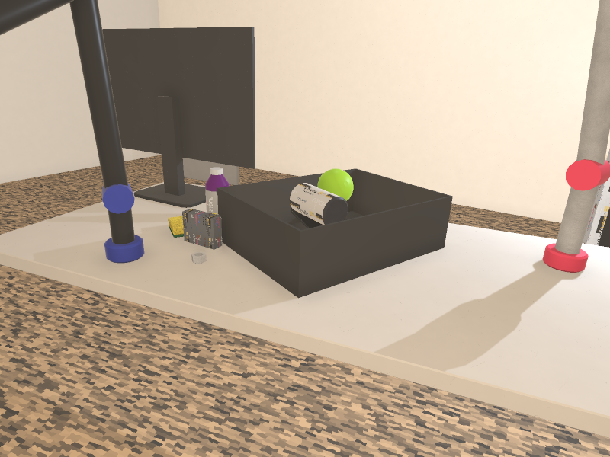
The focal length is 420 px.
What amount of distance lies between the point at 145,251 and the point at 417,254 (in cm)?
56.3

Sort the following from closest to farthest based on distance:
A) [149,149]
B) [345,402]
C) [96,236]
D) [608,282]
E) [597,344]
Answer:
[597,344] < [608,282] < [96,236] < [149,149] < [345,402]

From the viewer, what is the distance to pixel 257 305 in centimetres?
67.3

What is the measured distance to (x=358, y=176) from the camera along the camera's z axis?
1.096 m

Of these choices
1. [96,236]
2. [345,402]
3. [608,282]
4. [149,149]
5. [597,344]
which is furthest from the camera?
[345,402]

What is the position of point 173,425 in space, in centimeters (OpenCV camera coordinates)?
(-38.6, 57.9, 122.1)

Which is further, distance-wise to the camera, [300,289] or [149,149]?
[149,149]

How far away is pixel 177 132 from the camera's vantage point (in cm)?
114.0

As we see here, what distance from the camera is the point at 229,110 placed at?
105.6cm

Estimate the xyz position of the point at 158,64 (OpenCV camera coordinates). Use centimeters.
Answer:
(-39.5, -44.3, 112.0)

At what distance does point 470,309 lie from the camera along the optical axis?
68.3 cm

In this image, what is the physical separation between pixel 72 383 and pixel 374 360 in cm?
121.8

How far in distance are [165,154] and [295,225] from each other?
0.444 meters

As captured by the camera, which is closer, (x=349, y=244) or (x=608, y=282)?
(x=349, y=244)

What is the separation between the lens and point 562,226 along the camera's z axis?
2.728 ft

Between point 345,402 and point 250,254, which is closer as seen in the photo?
point 250,254

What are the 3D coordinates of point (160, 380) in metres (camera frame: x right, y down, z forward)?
(-0.484, 0.510, 1.394)

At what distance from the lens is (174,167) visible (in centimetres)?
116.9

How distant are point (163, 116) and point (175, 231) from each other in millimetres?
390

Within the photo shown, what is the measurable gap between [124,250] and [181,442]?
67.4cm

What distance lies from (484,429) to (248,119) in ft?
3.697

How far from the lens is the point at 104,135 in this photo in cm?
72.2

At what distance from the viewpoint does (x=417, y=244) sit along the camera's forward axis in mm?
860
